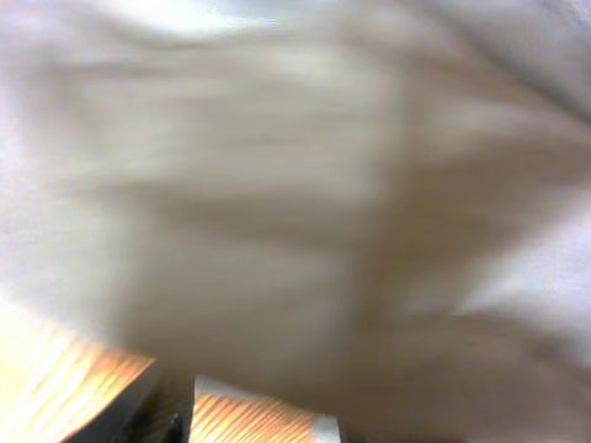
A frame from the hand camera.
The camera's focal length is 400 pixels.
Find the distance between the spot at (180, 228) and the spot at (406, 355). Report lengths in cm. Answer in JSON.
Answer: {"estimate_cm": 11.3}
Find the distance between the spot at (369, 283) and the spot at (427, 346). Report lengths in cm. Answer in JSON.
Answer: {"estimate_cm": 3.8}
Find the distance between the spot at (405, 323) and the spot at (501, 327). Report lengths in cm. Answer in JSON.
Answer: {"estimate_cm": 3.8}
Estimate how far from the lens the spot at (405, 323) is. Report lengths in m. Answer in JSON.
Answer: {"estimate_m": 0.178}
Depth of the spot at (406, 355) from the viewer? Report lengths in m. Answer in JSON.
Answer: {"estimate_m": 0.179}
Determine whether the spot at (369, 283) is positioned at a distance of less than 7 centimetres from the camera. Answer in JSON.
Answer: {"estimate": false}
